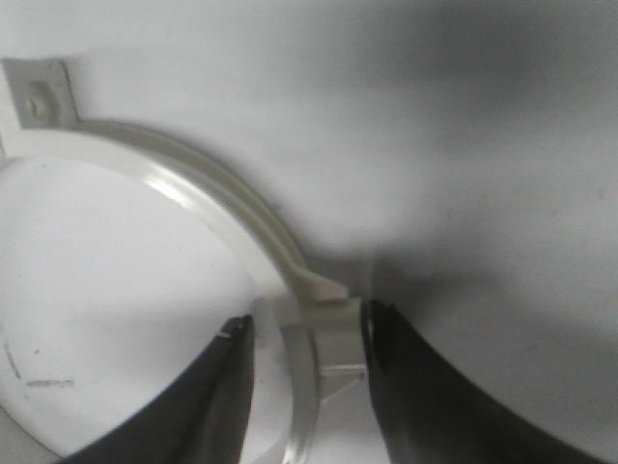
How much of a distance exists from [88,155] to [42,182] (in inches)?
1.15

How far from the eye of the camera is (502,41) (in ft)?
0.34

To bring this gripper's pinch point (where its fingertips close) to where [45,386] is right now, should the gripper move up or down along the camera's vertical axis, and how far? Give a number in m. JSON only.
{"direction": "down", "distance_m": 0.019}

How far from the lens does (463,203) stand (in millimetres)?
114

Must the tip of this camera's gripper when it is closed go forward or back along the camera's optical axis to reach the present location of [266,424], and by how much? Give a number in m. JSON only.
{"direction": "forward", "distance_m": 0.020}

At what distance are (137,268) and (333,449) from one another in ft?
0.25

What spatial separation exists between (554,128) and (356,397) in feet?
0.28

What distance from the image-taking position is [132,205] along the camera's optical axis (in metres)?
0.13

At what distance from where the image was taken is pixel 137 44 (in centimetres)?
11.6

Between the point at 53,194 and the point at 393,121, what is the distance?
9.3 centimetres

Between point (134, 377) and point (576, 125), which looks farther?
point (134, 377)

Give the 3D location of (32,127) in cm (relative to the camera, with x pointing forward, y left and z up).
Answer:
(11.2, 6.4, 2.2)

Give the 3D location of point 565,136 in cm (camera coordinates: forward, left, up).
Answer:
(10.6, -5.7, 1.9)

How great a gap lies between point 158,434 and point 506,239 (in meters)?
0.09

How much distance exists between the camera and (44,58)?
0.12m

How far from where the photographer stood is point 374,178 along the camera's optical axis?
0.378 feet

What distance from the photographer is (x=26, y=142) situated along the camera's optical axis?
11.4 cm

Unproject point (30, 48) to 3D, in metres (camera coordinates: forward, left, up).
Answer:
(0.120, 0.069, 0.043)

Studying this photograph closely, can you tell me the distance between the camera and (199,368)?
3.47 inches

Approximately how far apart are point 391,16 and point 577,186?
0.185 feet

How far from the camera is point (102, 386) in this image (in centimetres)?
14.6

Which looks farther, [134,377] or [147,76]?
[134,377]

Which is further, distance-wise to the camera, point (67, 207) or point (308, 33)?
point (67, 207)

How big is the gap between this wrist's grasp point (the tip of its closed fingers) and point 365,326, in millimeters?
13

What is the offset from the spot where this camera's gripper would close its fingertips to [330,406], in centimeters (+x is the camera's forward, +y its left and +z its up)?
(1.7, -0.4, -2.0)
